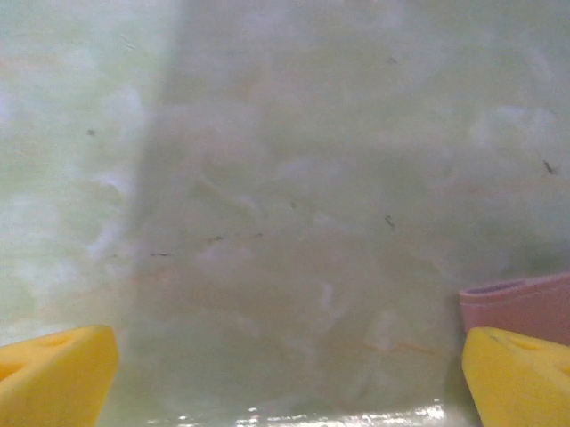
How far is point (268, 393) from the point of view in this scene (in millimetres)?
102

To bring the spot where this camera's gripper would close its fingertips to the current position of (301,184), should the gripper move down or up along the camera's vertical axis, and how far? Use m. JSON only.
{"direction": "up", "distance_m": 0.038}

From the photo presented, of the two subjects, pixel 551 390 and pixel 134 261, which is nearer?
pixel 551 390

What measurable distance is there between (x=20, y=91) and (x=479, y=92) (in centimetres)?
13.5

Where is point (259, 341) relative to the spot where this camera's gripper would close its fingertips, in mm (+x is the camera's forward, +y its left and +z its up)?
(7, 9, -8)

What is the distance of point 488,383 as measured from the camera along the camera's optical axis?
0.083 metres

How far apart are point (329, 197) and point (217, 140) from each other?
0.037 m

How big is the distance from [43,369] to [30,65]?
0.273 ft

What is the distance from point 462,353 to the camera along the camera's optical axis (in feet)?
0.313

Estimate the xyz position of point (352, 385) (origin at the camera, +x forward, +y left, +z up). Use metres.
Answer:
(0.103, -0.020, -0.051)

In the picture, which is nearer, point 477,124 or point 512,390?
point 512,390

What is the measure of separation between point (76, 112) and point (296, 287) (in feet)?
0.266

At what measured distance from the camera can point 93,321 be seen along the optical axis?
0.326 ft

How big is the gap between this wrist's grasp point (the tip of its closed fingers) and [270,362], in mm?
16

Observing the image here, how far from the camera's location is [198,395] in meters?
0.101

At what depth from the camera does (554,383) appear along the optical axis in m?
0.063

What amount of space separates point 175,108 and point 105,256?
0.155 feet

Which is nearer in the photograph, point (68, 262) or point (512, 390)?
point (512, 390)

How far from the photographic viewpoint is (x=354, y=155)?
104 mm

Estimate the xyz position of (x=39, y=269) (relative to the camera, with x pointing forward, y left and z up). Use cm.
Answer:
(9.9, 7.0, -1.6)

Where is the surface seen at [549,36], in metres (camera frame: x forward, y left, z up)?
(0.107, -0.082, 0.054)

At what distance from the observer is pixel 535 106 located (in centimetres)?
10.7

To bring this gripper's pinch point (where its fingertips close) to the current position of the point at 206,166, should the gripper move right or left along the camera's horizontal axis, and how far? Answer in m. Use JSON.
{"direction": "left", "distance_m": 0.024}

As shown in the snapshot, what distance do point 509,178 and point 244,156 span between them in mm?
81

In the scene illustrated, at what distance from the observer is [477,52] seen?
106mm
